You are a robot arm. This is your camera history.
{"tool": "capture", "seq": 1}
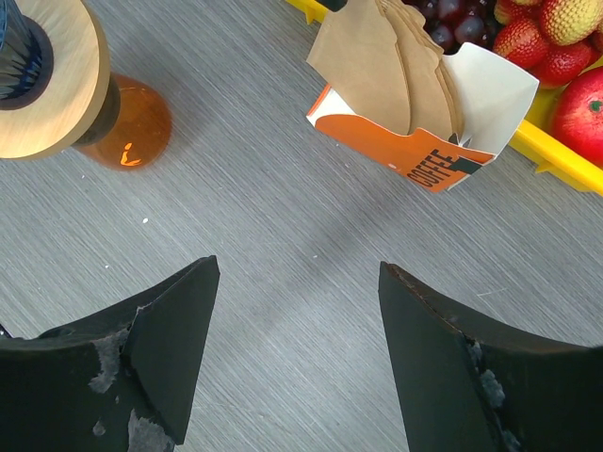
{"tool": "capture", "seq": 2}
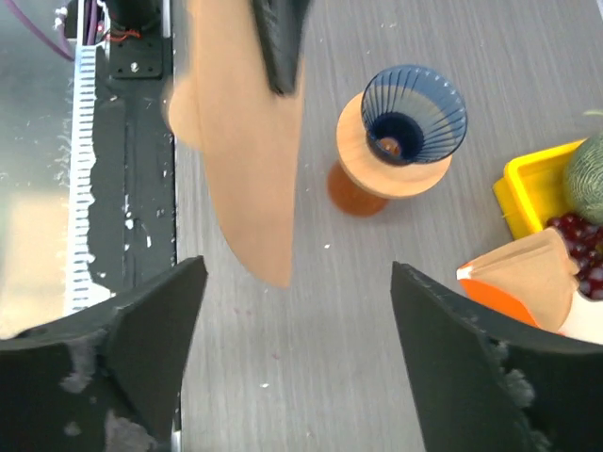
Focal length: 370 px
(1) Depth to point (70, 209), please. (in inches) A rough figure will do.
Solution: 18
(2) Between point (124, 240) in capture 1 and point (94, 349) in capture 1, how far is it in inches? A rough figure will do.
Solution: 13
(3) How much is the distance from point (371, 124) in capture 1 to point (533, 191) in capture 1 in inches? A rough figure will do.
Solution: 7
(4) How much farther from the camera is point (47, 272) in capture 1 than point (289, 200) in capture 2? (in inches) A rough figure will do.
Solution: 8
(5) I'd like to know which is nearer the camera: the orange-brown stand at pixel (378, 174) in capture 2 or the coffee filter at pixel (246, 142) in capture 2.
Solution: coffee filter
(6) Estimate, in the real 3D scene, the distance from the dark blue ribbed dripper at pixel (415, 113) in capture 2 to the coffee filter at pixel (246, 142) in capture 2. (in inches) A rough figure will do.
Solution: 11
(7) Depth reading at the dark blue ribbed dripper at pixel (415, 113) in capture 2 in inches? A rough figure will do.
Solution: 14
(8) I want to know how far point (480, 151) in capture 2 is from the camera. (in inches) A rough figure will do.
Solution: 21
